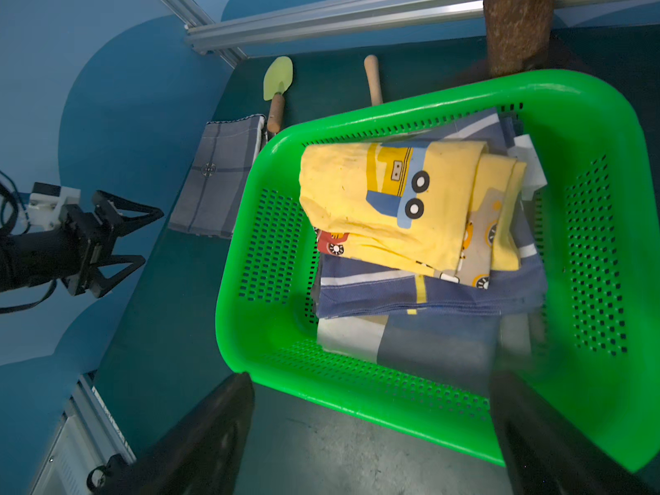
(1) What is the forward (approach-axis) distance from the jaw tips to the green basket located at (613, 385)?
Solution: 0.057m
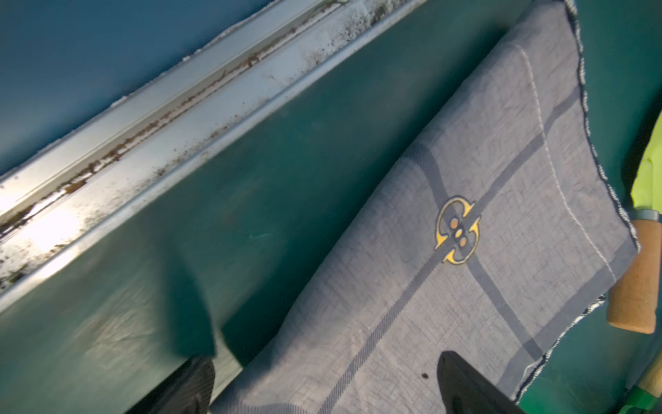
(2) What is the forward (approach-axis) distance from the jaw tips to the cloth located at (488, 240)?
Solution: 0.051m
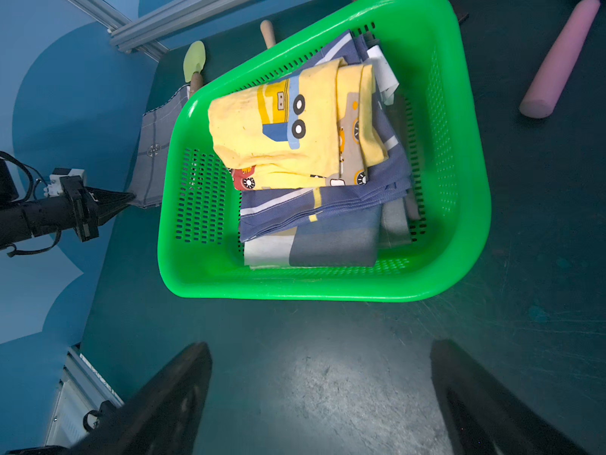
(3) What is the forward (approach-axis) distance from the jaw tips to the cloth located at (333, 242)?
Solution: 0.170m
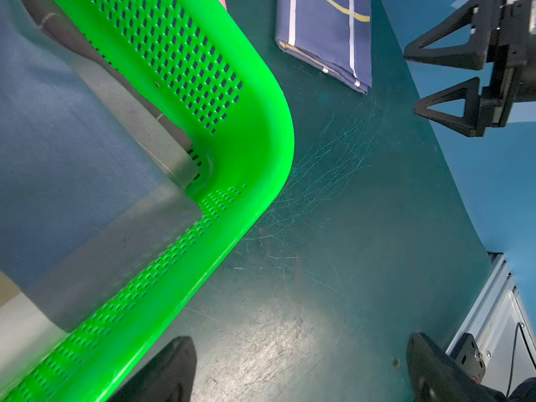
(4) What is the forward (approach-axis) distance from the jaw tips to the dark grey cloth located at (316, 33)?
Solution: 0.313m
